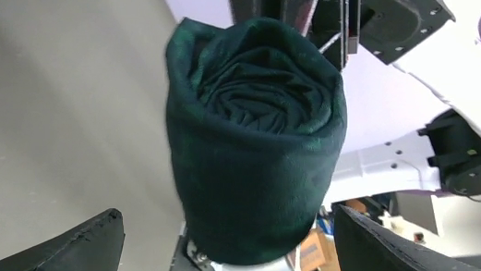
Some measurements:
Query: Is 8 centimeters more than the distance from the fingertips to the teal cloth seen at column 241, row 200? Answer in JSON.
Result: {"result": true}
